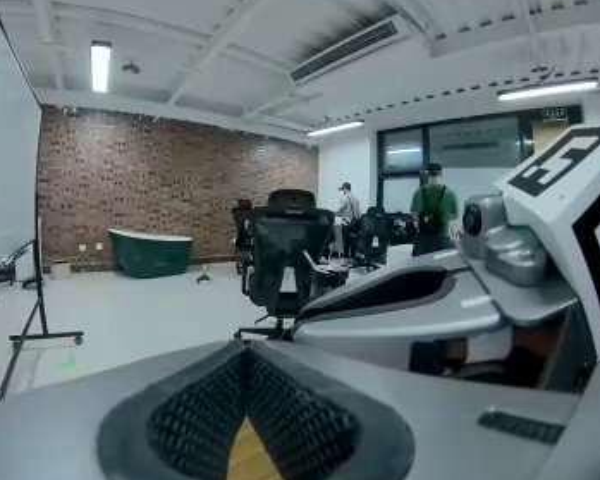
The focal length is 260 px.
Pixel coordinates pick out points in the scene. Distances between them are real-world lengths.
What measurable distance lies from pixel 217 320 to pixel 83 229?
2.60m

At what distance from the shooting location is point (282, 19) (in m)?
2.07

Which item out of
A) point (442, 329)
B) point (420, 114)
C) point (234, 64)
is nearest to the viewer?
point (442, 329)

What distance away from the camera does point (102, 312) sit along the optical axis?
2051 mm

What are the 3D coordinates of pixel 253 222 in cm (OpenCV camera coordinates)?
(-28.1, -10.5, 156.6)

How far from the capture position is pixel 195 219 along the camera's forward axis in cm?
412.8

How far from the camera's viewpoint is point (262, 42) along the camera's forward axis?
2443mm

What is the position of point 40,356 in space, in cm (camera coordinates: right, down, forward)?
(-172.8, 87.8, 117.4)

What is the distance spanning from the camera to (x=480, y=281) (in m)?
0.13

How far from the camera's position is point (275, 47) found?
256.4 centimetres

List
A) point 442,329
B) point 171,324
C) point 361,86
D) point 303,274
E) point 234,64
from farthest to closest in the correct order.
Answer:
1. point 361,86
2. point 234,64
3. point 171,324
4. point 303,274
5. point 442,329

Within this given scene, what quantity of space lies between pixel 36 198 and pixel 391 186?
5419mm

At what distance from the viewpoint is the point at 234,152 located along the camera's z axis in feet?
14.76

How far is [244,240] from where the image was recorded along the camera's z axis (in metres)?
4.03

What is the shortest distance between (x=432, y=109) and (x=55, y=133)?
19.898 feet

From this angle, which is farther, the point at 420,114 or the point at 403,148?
the point at 403,148

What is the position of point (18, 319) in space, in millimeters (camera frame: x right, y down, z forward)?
(-2458, 798, 1457)

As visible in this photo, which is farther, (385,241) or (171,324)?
(385,241)

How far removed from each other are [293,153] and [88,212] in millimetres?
4122

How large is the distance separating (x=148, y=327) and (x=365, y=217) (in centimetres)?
363.8

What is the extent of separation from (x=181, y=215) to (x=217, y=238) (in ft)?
2.57

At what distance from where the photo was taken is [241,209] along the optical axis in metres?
4.21

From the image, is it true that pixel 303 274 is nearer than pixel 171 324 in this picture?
Yes
